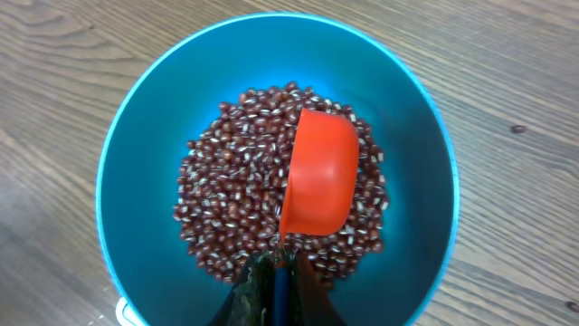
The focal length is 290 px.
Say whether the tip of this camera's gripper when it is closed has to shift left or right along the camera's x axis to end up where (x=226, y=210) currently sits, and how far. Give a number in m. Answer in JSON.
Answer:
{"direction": "left", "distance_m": 0.037}

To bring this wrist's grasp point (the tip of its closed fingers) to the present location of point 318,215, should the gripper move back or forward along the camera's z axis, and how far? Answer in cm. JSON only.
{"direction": "forward", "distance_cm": 3.2}

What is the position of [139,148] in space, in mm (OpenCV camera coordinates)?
(-85, -8, 168)

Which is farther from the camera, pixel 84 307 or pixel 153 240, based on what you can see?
pixel 84 307

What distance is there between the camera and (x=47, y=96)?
0.897 feet

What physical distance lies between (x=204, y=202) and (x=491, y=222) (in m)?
0.20

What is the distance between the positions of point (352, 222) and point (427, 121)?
0.07m

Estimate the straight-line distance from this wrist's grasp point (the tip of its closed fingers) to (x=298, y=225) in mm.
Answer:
36

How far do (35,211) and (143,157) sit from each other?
0.17 m

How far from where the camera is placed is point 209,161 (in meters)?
0.19

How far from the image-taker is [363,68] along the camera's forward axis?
149mm

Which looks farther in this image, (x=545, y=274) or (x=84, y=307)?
(x=84, y=307)

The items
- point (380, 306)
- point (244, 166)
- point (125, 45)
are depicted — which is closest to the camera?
point (380, 306)

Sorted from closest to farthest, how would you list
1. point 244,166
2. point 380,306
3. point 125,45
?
point 380,306 < point 244,166 < point 125,45

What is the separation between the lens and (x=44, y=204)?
261mm

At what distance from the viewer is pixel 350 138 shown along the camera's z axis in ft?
0.44

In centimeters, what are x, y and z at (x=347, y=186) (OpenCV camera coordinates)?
(2.7, 1.1, 12.8)

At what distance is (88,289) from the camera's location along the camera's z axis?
24.7 cm

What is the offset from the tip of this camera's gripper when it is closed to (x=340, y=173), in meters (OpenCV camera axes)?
(0.023, -0.030, 0.031)

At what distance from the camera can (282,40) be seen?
0.503ft

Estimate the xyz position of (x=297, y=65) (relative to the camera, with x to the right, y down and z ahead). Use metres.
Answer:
(0.006, -0.056, 0.171)

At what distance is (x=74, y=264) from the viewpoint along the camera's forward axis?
251 millimetres

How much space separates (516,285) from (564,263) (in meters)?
0.04

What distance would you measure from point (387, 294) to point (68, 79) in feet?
1.05

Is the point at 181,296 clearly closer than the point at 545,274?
Yes

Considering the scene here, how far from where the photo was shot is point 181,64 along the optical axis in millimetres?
153

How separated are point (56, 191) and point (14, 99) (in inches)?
4.04
